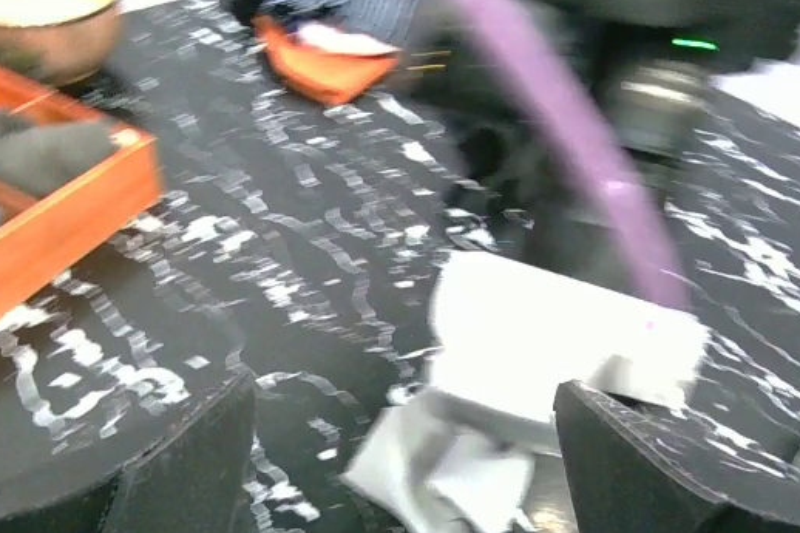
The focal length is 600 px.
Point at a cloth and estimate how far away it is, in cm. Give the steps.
Pixel: (447, 481)
Edges: (369, 431), (512, 521)
Span in the image = √((512 - 369)² + (521 - 431)²) = 169 px
Actual span ≈ 8.7 cm
Distance = focal length × actual span / span in the image = 600 × 8.7 / 169 = 30.9 cm
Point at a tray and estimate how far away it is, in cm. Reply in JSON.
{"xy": [48, 234], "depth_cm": 35.1}
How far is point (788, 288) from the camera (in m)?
0.46
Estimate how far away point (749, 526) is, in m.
0.07
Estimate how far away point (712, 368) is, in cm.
39.9
